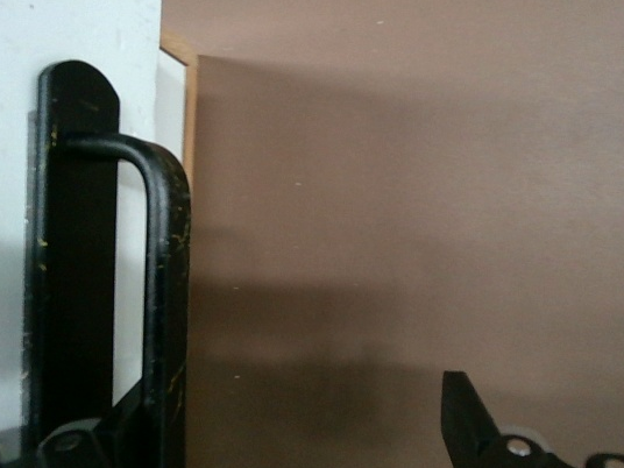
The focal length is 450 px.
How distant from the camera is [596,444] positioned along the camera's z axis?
0.755ft

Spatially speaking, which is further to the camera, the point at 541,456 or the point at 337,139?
the point at 337,139

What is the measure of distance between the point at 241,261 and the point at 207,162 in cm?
6.7

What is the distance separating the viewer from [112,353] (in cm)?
16.0

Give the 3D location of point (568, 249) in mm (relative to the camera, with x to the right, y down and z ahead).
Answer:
(138, 8, 234)

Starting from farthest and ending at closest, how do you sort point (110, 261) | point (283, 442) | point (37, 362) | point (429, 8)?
point (283, 442), point (429, 8), point (110, 261), point (37, 362)

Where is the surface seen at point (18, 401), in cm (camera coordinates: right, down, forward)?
(-8.5, 4.8, 13.6)

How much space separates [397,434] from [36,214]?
216 mm

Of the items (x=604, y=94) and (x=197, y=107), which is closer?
(x=604, y=94)

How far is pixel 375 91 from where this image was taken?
0.862 feet

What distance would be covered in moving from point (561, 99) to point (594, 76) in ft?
0.07

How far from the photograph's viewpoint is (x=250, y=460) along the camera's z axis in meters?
0.28

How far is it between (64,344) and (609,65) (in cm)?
27.8

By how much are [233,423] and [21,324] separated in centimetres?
18.1

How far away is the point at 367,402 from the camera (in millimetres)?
264

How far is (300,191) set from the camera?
27.5 cm

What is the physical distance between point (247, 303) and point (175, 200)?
168 mm

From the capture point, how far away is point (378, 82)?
26.2 centimetres

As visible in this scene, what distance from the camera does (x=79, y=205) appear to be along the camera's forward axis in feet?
0.49

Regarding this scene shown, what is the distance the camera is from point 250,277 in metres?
0.28

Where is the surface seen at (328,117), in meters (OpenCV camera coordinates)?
(0.010, -0.071, 0.271)

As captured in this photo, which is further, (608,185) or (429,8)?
(429,8)

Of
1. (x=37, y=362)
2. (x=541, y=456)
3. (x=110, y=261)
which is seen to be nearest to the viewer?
(x=541, y=456)
